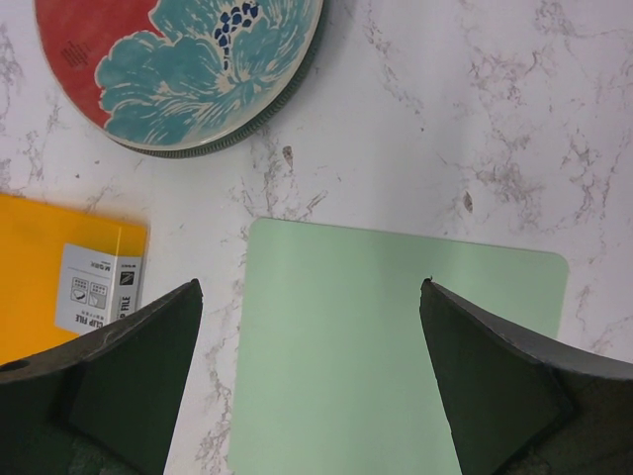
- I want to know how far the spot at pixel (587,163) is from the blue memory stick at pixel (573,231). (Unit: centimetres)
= no blue memory stick in this image
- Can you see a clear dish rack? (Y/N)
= N
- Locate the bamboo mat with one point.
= bamboo mat not visible
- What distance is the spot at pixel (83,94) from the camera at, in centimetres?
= 27.7
